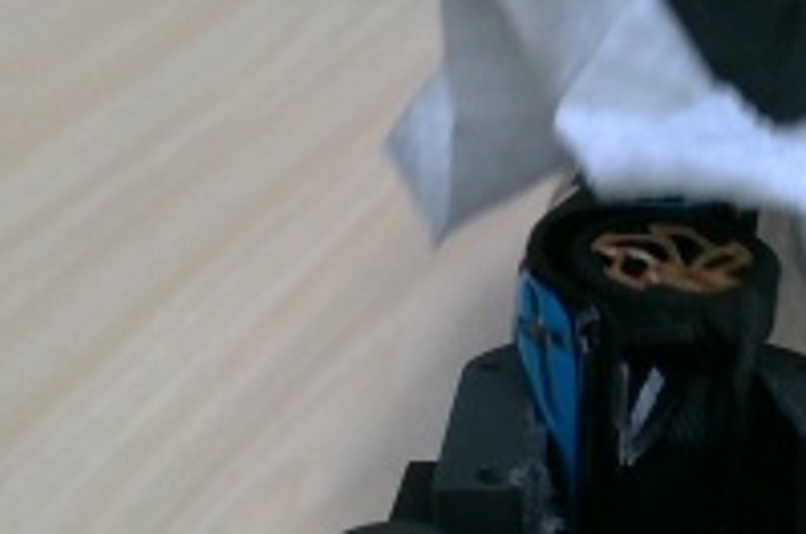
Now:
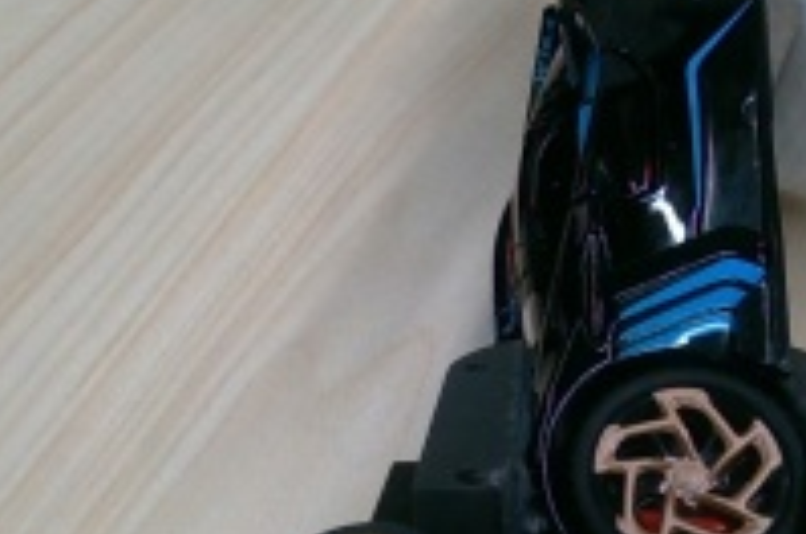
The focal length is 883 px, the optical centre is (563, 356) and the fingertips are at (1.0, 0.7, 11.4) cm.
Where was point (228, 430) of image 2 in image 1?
out of view
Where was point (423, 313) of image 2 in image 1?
[399, 447]
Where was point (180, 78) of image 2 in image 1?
[211, 226]
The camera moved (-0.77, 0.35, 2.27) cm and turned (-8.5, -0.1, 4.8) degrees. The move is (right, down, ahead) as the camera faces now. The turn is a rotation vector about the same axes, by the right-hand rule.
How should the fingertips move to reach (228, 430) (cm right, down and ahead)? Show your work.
Same point in image 1: out of view, so can't triangulate
Depth ≈ 16.0 cm
Right of the camera = (x − centre x) × depth ÷ focal length = (228 − 563) × 16.0 ÷ 883 = -6.1 cm
Down from the camera = (y − centre y) × depth ÷ focal length = (430 − 356) × 16.0 ÷ 883 = 1.3 cm
Offset = (right, down, depth) − fingertips = (-6.1, 1.3, 16.0) − (1.0, 0.7, 11.4) = (-7.1, 0.6, 4.6) cm
Is that point where the fingertips would close? no
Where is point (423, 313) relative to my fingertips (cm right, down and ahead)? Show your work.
Same point in image 1: (399, 447)
Lens distortion: small
Corrected for the turn = (399, 447) rotated by (8.5, 0.1, -4.8) degrees = (404, 329)
Parallax in x = 404 − 423 = -19 px
Pixels from centre = 404 − 563 = -159 px
Depth = (focal length × move right − pixels from centre × move ahead) ÷ parallax = (883 × (-0.77) − (-159) × 2.27) ÷ (-19) = (-679.91 − (-360.93)) ÷ (-19) = -318.98 ÷ (-19) = 16.8 cm
Right of the camera = (x − centre x) × depth ÷ focal length = (423 − 563) × 16.8 ÷ 883 = -2.7 cm
Down from the camera = (y − centre y) × depth ÷ focal length = (313 − 356) × 16.8 ÷ 883 = -0.8 cm
Offset = (right, down, depth) − fingertips = (-2.7, -0.8, 16.8) − (1.0, 0.7, 11.4) = (-3.7, -1.5, 5.4) cm
Is that point where the fingertips would close? no
